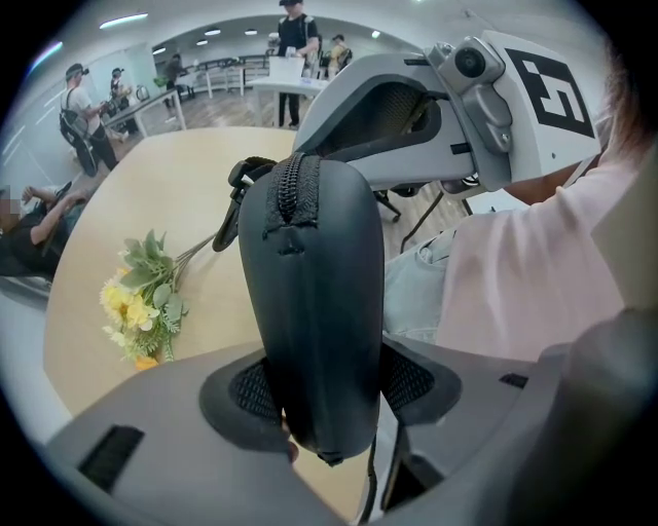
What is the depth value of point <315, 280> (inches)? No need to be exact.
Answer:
Maybe 2 inches.
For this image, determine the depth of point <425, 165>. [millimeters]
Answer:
Approximately 67 millimeters.
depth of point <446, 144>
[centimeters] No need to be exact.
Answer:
Roughly 6 centimeters from the viewpoint.
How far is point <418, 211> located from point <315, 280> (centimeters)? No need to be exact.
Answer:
I'd say 184 centimeters.
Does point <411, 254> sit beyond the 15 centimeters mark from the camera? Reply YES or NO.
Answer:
YES
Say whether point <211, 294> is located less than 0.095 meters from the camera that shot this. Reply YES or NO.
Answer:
NO
